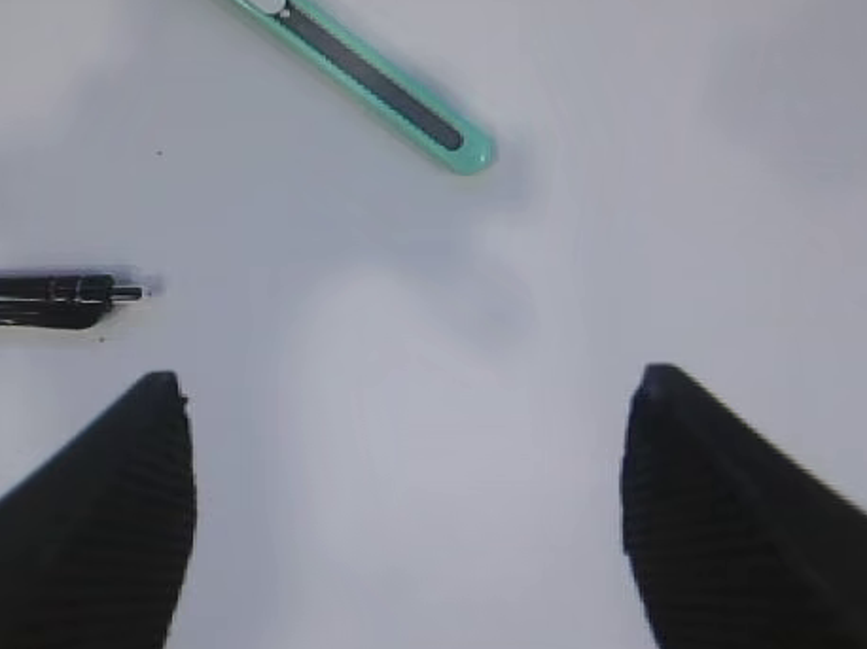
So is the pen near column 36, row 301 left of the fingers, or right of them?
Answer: left
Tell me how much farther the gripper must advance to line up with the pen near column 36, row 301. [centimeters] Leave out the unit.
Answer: 14.0
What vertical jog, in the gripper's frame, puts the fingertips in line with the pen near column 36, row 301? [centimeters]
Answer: down: 6.7
